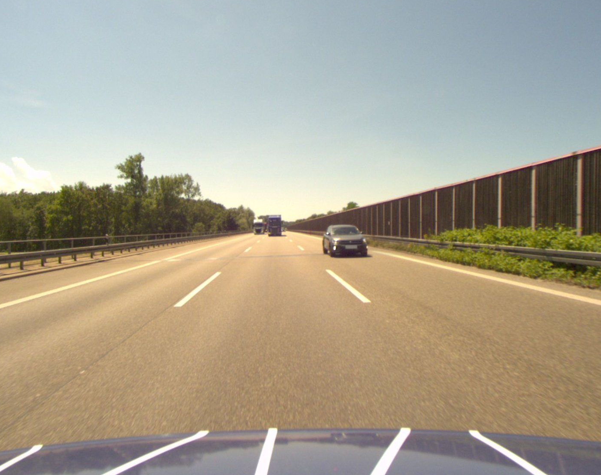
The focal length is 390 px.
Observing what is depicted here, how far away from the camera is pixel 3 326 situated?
6.63 metres

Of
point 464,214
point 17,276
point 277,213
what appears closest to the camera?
point 17,276

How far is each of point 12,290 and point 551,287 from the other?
14195 millimetres

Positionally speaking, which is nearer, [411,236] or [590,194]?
[590,194]

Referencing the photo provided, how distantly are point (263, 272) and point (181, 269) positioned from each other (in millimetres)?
3898

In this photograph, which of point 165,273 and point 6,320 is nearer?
point 6,320

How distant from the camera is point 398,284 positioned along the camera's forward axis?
35.5 ft

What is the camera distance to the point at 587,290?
8.85 metres

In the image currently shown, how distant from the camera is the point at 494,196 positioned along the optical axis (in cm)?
1625

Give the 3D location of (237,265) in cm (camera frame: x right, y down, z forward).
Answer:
(-282, 122, 1679)

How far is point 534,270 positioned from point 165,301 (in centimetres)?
939

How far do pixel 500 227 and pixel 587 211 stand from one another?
4.22m

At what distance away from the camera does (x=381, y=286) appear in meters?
10.5

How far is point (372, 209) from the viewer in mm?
36043

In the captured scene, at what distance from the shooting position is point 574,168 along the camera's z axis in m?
12.1

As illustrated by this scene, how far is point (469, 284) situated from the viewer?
419 inches

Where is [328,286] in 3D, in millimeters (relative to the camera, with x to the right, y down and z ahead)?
(701, 1317, 10685)

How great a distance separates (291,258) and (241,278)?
7.25m

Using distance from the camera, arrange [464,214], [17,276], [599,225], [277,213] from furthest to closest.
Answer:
[277,213] > [464,214] > [17,276] > [599,225]

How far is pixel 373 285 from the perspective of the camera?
10.7 metres

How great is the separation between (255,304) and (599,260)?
760 cm

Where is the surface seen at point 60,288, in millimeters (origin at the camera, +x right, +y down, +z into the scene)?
(-6977, 1487, 10860)
